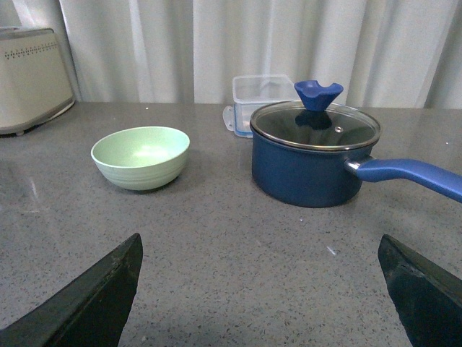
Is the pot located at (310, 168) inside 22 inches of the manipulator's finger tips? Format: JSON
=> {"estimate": true}
